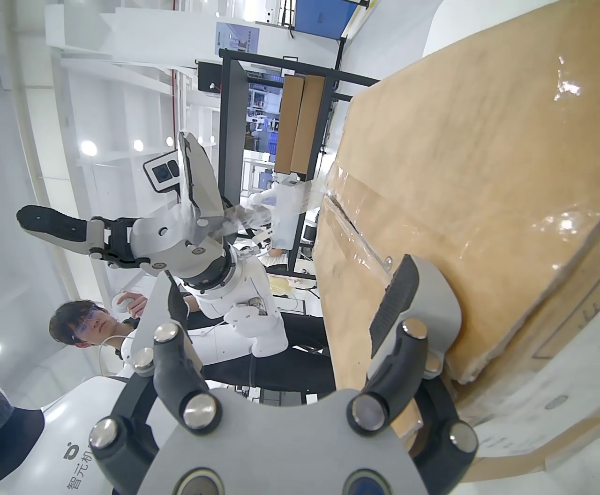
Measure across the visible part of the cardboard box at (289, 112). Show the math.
True size ~ 30.4 cm
Opposite edges: (281, 172), (295, 76)
Size in the image = sqrt((295 - 281)**2 + (172 - 76)**2) = 97 px
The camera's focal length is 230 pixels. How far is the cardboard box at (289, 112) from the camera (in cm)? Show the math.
Distance = focal length * true size / size in the image = 230 * 30.4 / 97 = 72.1 cm
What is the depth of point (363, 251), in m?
0.178
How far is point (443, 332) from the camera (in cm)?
7.6
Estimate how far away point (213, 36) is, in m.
2.884
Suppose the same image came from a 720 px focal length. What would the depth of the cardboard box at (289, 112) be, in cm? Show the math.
Distance = focal length * true size / size in the image = 720 * 30.4 / 97 = 225.6 cm
